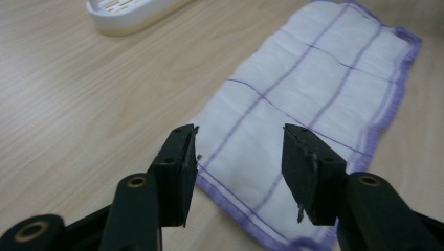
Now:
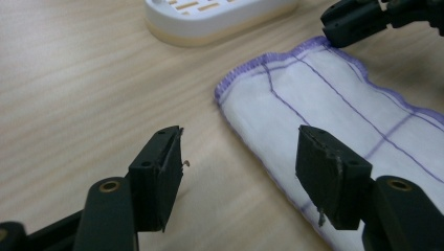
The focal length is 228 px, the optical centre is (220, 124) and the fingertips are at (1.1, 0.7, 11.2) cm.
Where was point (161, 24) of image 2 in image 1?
[103, 23]
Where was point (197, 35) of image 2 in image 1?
[129, 24]
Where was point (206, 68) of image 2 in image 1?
[140, 44]
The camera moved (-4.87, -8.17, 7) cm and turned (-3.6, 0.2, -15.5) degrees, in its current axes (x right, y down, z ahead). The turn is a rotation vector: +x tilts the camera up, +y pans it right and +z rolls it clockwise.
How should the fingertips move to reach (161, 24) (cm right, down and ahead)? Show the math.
Match in image 1: (103, 23)
Lens distortion: small
With the camera's turn undone = (103, 23) rotated by (3.6, -0.2, 15.5) degrees = (132, -24)
Parallax in y = -24 - 24 = -48 px
Pixels from centre = -24 - 124 = -148 px
Depth = (focal length × move down - pixels from centre × move ahead) / parallax = (228 × (-8.17) - (-148) × 7) / (-48) = (-1862.76 - (-1036)) / (-48) = -826.76 / (-48) = 17.2 cm
Right of the camera = (x - centre x) × depth / focal length = (161 - 220) × 17.2 / 228 = -4.5 cm
Down from the camera = (y - centre y) × depth / focal length = (24 - 124) × 17.2 / 228 = -7.5 cm
From the fingertips = (right, down, depth) - fingertips = (-4.5, -7.5, 17.2) - (1.1, 0.7, 11.2) = (-5.6, -8.2, 6.0) cm
Between the fingers? no
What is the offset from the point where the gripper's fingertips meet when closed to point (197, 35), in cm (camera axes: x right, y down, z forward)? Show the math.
Match in image 1: (129, 24)
Lens distortion: small
With the camera's turn undone = (129, 24) rotated by (3.6, -0.2, 15.5) degrees = (158, -15)
Parallax in y = -15 - 35 = -50 px
Pixels from centre = -15 - 124 = -139 px
Depth = (focal length × move down - pixels from centre × move ahead) / parallax = (228 × (-8.17) - (-139) × 7) / (-50) = (-1862.76 - (-973)) / (-50) = -889.76 / (-50) = 17.8 cm
Right of the camera = (x - centre x) × depth / focal length = (197 - 220) × 17.8 / 228 = -1.8 cm
Down from the camera = (y - centre y) × depth / focal length = (35 - 124) × 17.8 / 228 = -6.9 cm
From the fingertips = (right, down, depth) - fingertips = (-1.8, -6.9, 17.8) - (1.1, 0.7, 11.2) = (-2.9, -7.6, 6.6) cm
Between the fingers? no
